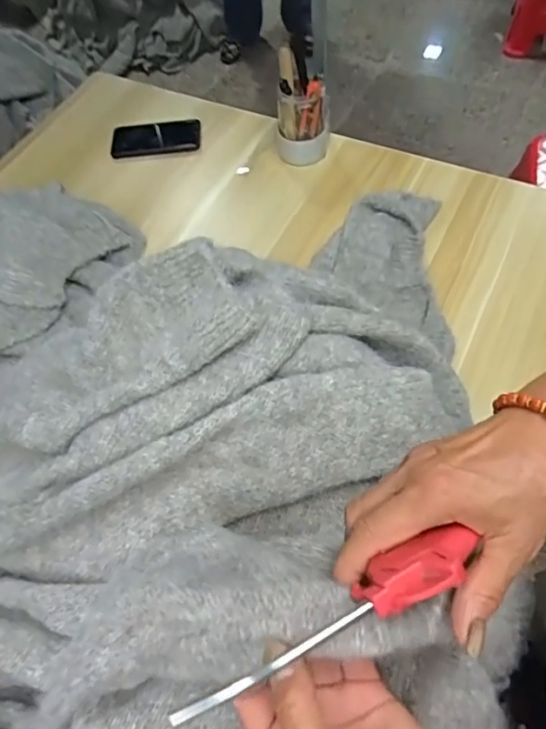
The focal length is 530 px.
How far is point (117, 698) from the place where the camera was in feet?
1.120

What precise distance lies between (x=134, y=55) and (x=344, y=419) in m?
2.213

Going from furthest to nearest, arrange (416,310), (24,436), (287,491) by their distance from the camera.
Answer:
(416,310) → (24,436) → (287,491)

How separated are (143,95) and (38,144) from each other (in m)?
0.209

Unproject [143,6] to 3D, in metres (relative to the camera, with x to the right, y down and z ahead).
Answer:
(-0.516, -1.430, 2.109)

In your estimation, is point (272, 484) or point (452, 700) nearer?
point (452, 700)

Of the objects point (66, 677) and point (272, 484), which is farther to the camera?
point (272, 484)

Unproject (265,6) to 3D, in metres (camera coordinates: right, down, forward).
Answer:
(-0.031, -1.501, 2.215)

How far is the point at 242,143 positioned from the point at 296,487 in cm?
65.4

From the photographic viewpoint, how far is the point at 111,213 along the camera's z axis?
2.508 feet

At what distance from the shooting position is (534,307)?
2.519ft

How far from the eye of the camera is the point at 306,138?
84.7 cm

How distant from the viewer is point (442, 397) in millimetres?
534

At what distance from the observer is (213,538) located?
0.349 meters

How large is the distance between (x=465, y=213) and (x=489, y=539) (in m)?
0.664

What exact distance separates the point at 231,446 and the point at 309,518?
0.299 ft

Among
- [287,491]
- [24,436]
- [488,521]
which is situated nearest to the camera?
[488,521]

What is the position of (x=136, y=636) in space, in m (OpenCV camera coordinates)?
(-0.078, 0.155, 0.301)

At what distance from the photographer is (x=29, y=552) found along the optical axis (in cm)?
48.9

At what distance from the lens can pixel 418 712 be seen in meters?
0.331

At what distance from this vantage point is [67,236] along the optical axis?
69.5 centimetres

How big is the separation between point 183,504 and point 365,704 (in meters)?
0.226
